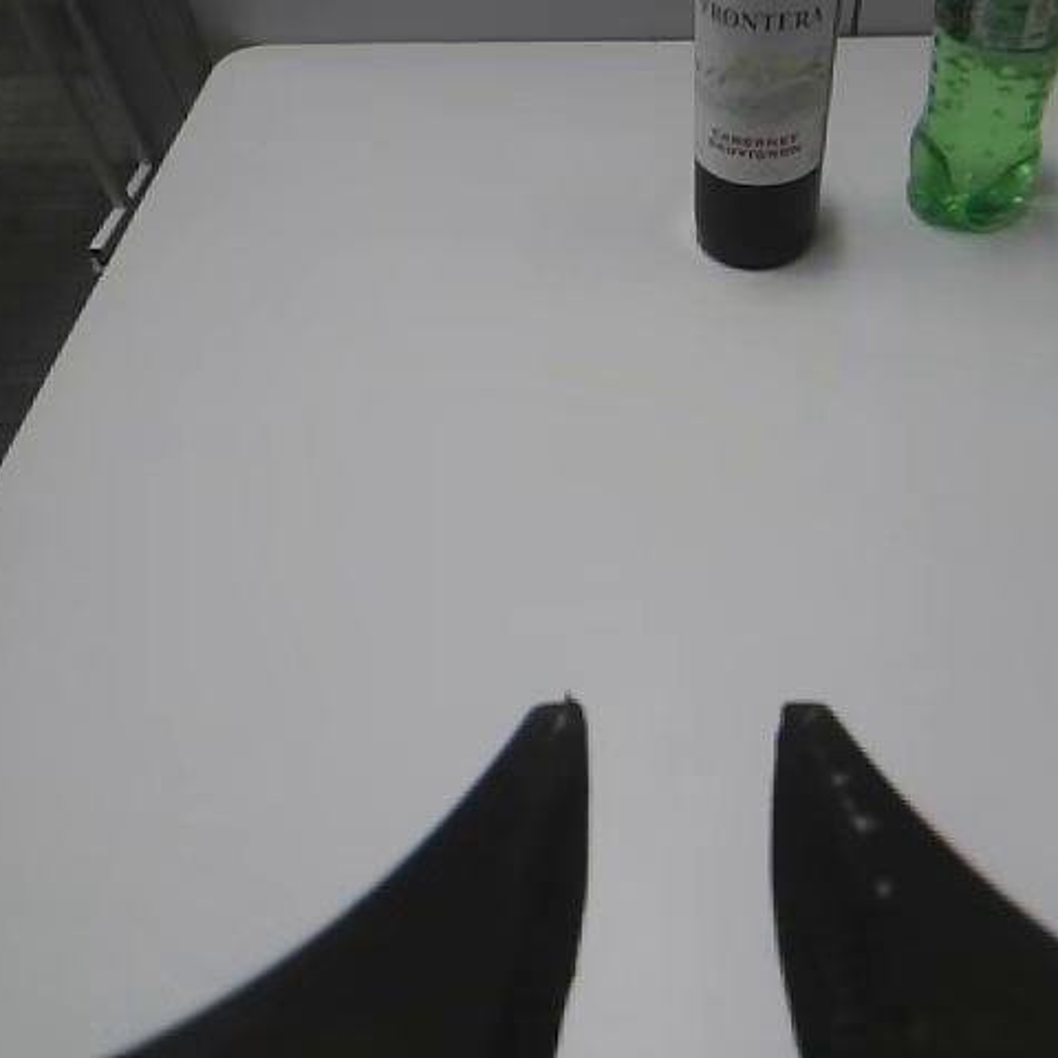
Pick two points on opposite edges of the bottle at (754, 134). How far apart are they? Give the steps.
Real size ~ 6.2 cm
Opposite edges: (695, 134), (825, 134)
Size in the image = 825 - 695 = 130 px
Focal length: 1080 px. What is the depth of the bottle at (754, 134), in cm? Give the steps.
Distance = focal length * real size / size in the image = 1080 * 6.2 / 130 = 51.5 cm
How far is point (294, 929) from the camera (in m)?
0.353
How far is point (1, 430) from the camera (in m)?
1.575
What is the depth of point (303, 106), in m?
0.690
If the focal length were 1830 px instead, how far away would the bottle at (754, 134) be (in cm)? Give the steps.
Distance = focal length * real size / size in the image = 1830 * 6.2 / 130 = 87.3 cm
